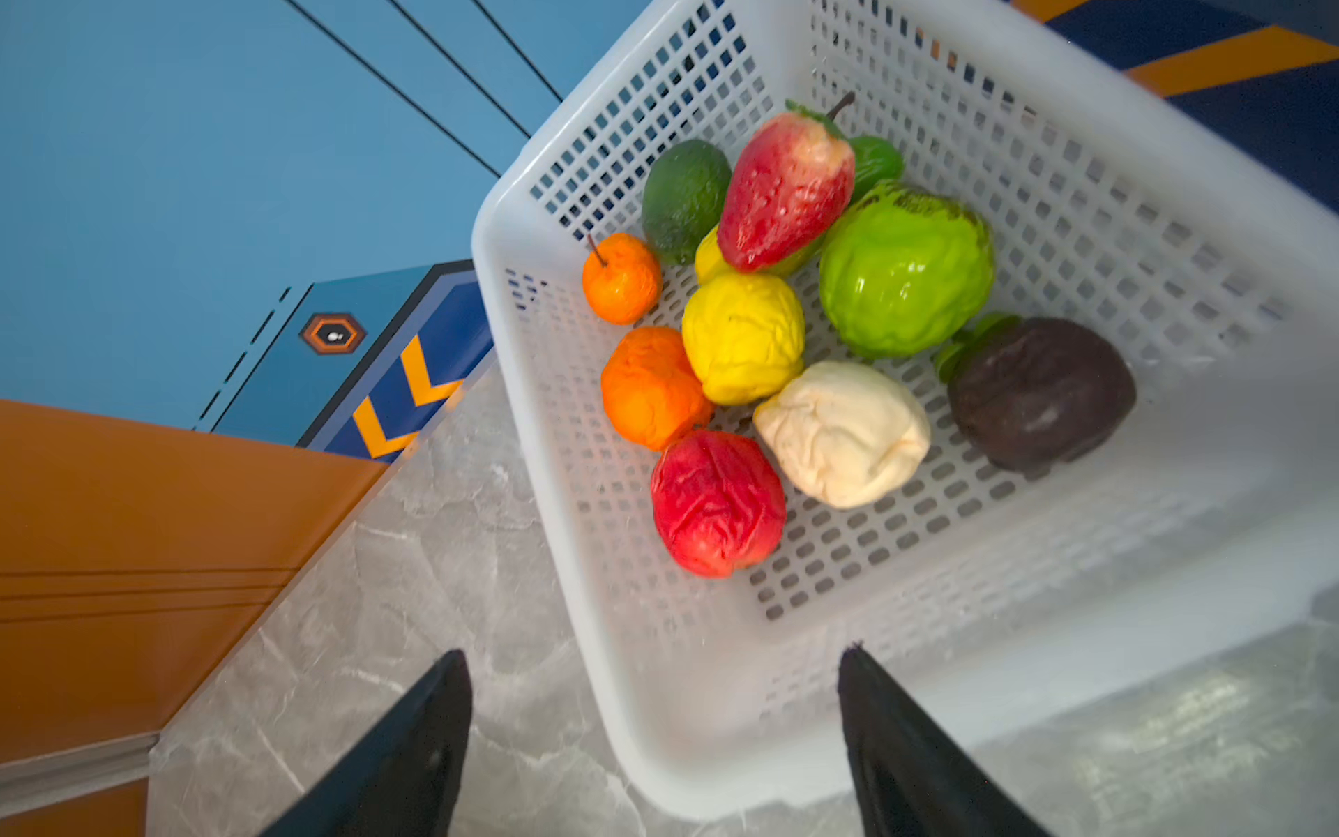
> Is the fruit more than 13 cm wide, edge to edge? Answer yes or no.
no
> The fruit at (797, 326) to the white perforated basket at (1088, 181), how far? Measure in cm. A rough figure will do.
roughly 12 cm
> Compute the depth of the fruit in camera coordinates. Measure in cm. A rough figure will do.
roughly 25 cm
